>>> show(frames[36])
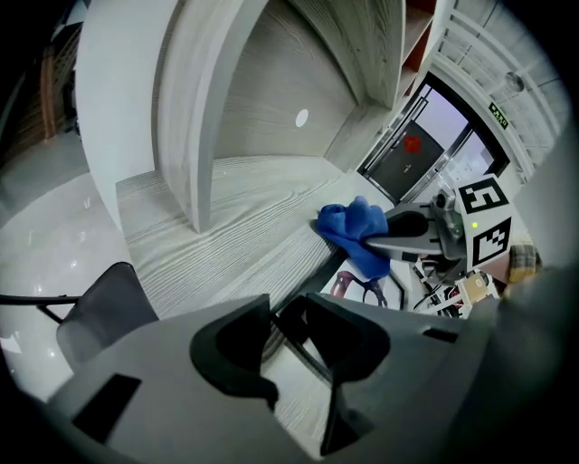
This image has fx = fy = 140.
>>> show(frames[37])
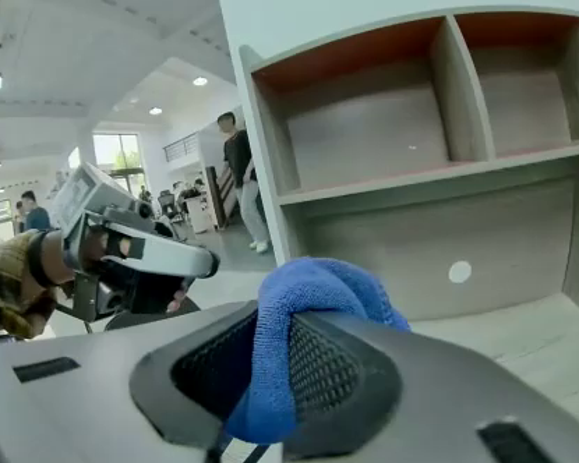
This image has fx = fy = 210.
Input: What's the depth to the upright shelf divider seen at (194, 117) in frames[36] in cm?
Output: 5.1
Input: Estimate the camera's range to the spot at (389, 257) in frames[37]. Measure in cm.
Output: 42.3
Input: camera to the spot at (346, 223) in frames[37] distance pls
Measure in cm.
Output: 42.5
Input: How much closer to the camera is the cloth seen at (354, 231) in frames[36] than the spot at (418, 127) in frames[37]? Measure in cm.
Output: 15.5
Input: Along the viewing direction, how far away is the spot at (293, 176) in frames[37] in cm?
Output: 39.3
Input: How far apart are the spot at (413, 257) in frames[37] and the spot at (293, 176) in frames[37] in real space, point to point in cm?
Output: 29.5
